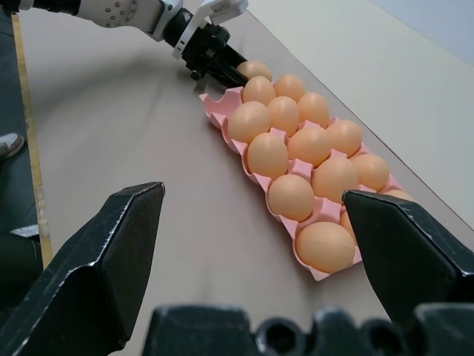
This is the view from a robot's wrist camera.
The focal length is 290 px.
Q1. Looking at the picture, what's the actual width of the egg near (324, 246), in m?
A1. Around 0.043 m, I'd say.

